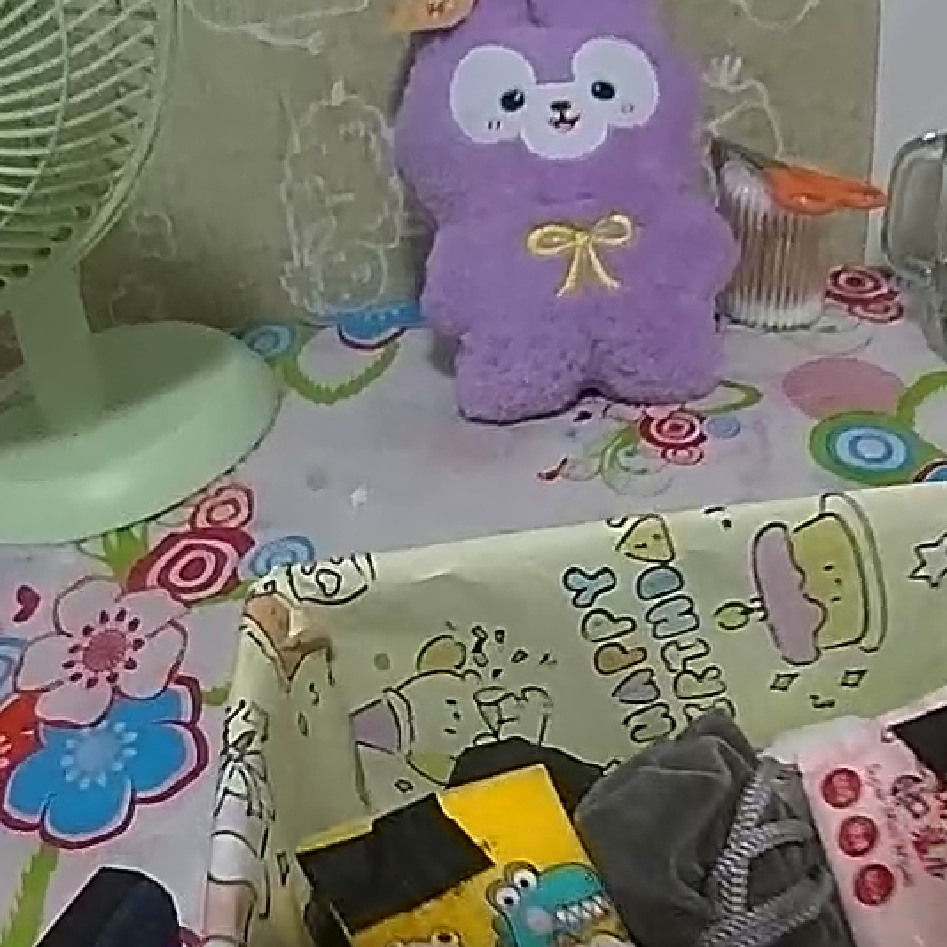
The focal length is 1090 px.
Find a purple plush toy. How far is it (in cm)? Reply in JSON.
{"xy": [548, 126], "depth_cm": 43.4}
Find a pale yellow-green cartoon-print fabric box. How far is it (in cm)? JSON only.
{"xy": [786, 614], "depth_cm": 25.9}
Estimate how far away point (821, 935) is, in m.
0.198
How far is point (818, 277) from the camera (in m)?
0.523
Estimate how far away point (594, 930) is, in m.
0.180
